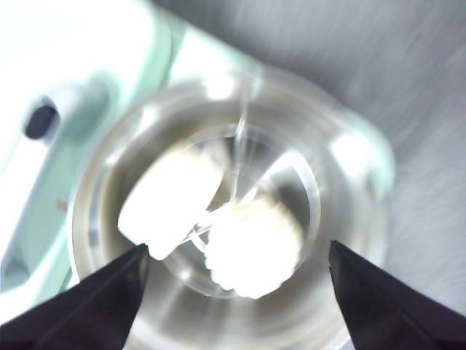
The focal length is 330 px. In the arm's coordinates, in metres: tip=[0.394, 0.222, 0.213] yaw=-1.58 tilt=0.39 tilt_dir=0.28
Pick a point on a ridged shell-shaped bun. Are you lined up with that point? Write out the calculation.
Ridged shell-shaped bun: at (253, 246)
Where the gripper would land: (252, 228)
Offset right in the picture ≈ 0.001 m
Offset up in the picture ≈ -0.009 m
Picture right, in the arm's axes = (cos(yaw), sin(yaw)) = (cos(-1.58), sin(-1.58)) = (-0.009, -1.000)
Picture up, in the arm's axes = (-sin(yaw), cos(yaw)) = (1.000, -0.009)
Move = offset right · picture right + offset up · picture up = 0.001 · (-0.009, -1.000) + (-0.009) · (1.000, -0.009) = (-0.009, -0.001) m
Target = tip + move = (0.394, 0.222) + (-0.009, -0.001) = (0.385, 0.221) m
Distance to move = √((-0.009)² + (-0.001)²) = 0.009 m
Lined up (within 0.02 m)? 0.009 < 0.02, so yes
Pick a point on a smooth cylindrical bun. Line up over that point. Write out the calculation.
Smooth cylindrical bun: at (171, 198)
Where the gripper would land: (252, 228)
Offset right in the picture ≈ -0.041 m
Offset up in the picture ≈ 0.017 m
Picture right, in the arm's axes = (cos(yaw), sin(yaw)) = (cos(-1.58), sin(-1.58)) = (-0.009, -1.000)
Picture up, in the arm's axes = (-sin(yaw), cos(yaw)) = (1.000, -0.009)
Move = offset right · picture right + offset up · picture up = -0.041 · (-0.009, -1.000) + 0.017 · (1.000, -0.009) = (0.017, 0.041) m
Target = tip + move = (0.394, 0.222) + (0.017, 0.041) = (0.411, 0.263) m
Distance to move = √(0.017² + 0.041²) = 0.044 m
Lined up already (within 0.02 m)? 0.044 ≥ 0.02, so no
